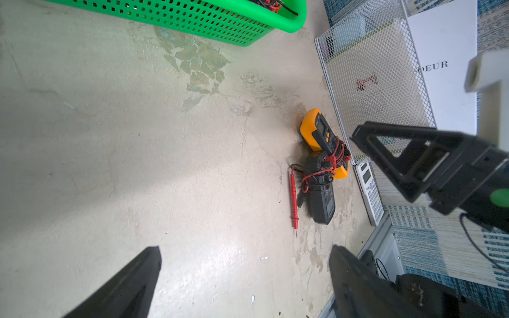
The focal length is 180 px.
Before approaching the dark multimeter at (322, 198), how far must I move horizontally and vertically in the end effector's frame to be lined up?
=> right 0.131 m; down 0.111 m
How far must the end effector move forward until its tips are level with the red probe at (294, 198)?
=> 0.182 m
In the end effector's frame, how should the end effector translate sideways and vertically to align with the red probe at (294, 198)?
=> right 0.085 m; down 0.116 m
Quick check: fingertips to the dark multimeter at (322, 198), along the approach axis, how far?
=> 0.177 m
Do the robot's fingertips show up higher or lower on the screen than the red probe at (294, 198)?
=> lower
